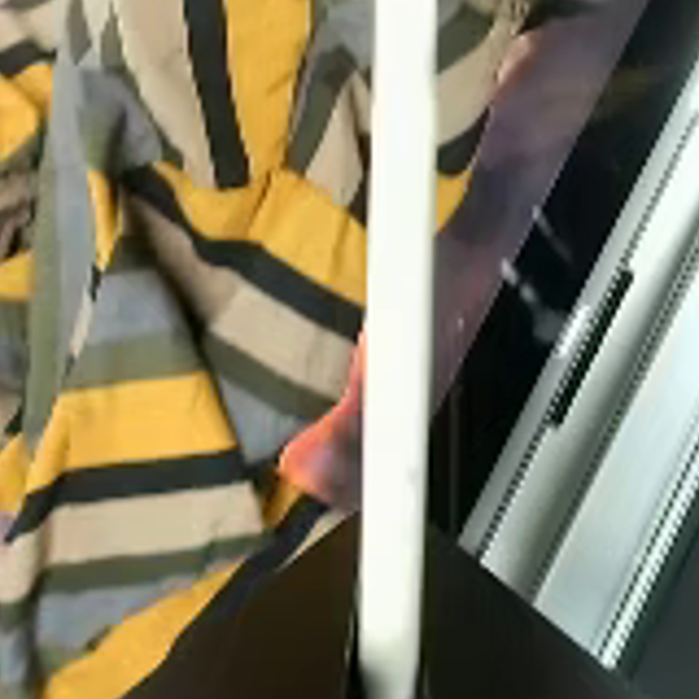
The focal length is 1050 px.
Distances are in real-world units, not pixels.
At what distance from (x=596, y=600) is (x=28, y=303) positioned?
10.95 inches

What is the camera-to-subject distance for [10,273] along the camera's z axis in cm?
49.3

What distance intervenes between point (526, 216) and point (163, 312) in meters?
0.17

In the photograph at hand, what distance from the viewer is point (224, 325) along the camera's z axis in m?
0.46

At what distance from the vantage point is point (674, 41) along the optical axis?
0.51 m

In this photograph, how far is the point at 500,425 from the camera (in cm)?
47.2

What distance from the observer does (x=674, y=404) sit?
0.46 m

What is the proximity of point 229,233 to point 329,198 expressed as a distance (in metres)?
0.05

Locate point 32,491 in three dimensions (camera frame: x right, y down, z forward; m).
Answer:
(-0.136, 0.061, 0.454)

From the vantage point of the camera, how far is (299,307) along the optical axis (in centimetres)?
45.4

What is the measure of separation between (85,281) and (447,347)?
164 mm

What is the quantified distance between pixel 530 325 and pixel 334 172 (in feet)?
0.38

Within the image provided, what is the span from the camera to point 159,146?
0.45 m

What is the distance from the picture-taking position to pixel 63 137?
45.1 cm

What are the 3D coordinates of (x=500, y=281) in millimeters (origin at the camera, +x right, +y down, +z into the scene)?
(70, -32, 488)

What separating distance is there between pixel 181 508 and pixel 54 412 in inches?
2.66

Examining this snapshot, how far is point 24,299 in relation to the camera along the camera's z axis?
49.1cm

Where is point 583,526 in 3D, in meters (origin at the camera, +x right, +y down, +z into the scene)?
(0.099, 0.075, 0.444)
